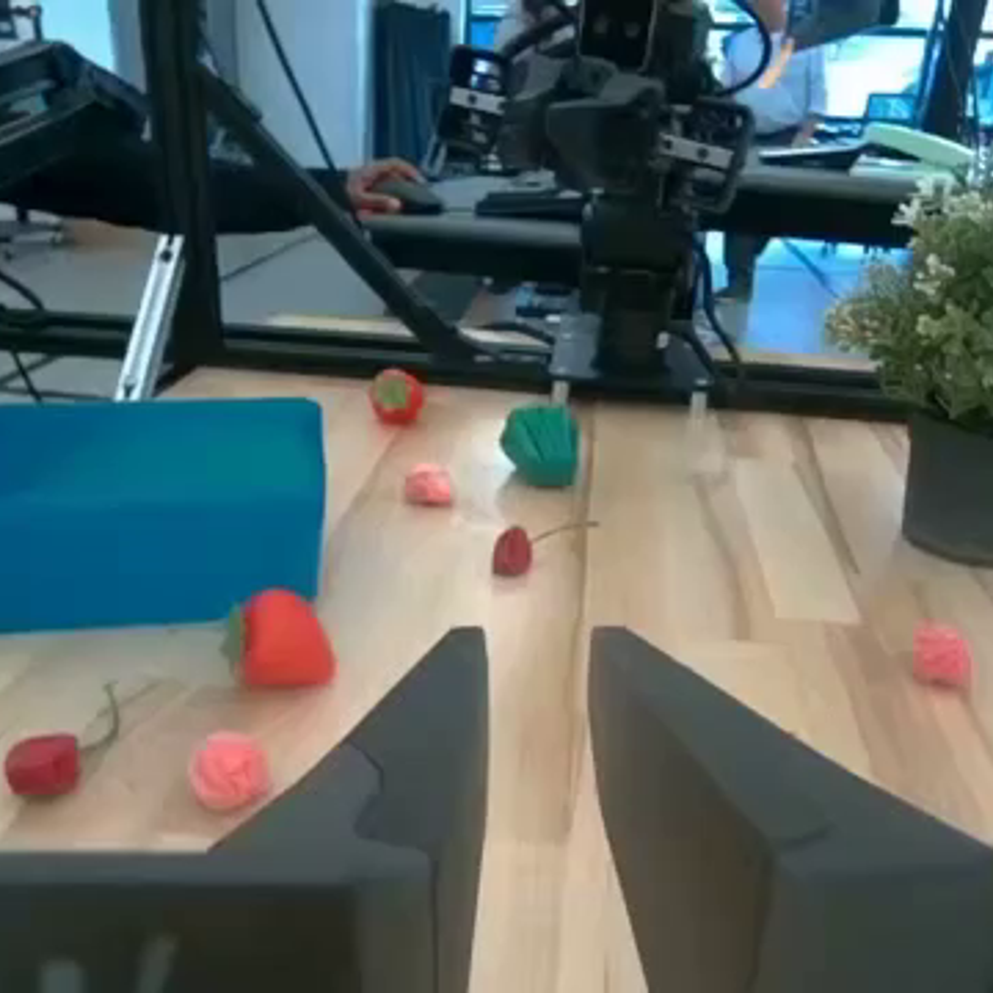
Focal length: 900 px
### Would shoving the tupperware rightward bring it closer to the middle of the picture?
Yes.

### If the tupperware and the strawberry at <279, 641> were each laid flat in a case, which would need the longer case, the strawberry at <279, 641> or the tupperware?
The tupperware.

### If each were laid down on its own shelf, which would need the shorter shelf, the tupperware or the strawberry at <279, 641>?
The strawberry.

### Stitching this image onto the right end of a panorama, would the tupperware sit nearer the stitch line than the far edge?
Yes.

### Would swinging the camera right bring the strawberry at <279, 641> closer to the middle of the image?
No.

